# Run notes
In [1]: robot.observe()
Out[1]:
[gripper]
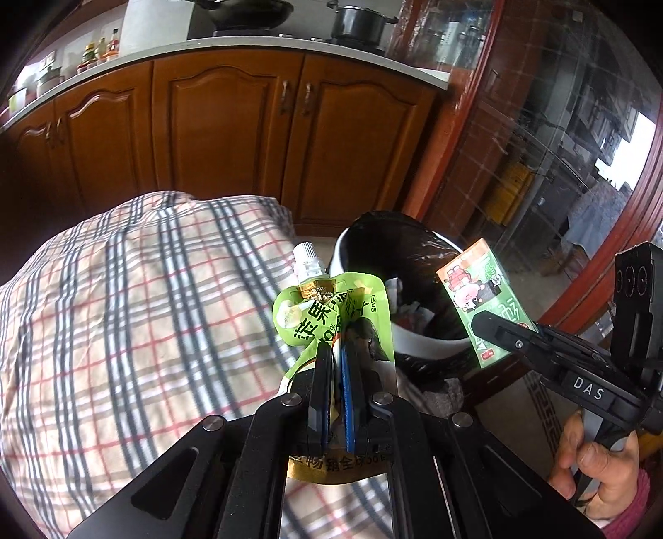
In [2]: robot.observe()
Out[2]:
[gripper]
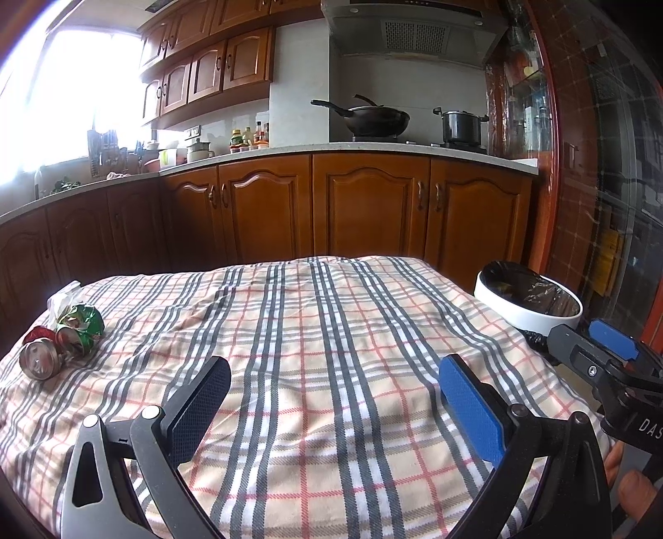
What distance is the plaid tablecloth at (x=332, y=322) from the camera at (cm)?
It's roughly 31.4 centimeters from the lens.
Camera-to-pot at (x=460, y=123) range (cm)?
Close to 91.2 centimeters.
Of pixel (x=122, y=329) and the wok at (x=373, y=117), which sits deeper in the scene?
The farther one is the wok at (x=373, y=117).
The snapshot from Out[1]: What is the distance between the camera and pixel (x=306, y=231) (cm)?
The camera is 101.6 centimeters from pixel (x=306, y=231).
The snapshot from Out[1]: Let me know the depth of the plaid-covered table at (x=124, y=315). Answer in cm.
The depth is 18.5 centimeters.
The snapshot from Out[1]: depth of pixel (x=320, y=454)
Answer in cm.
That's 6.6 centimeters.
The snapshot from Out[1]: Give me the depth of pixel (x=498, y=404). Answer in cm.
74.0 centimeters or so.
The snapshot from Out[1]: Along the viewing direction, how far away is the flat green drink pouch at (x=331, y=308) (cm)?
The camera is 13.5 centimeters from the flat green drink pouch at (x=331, y=308).
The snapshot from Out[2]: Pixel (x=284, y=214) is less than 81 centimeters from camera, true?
nope
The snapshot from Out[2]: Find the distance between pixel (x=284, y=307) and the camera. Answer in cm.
Close to 35.1 centimeters.
